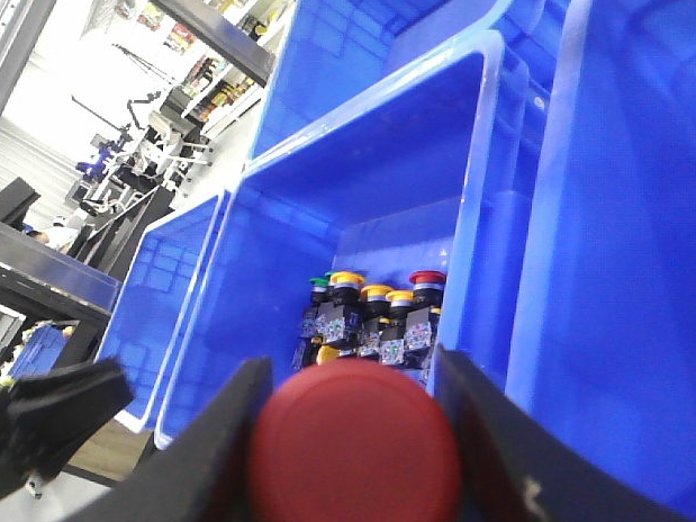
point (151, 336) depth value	104.6 cm
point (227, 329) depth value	65.4 cm
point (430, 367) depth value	49.1 cm
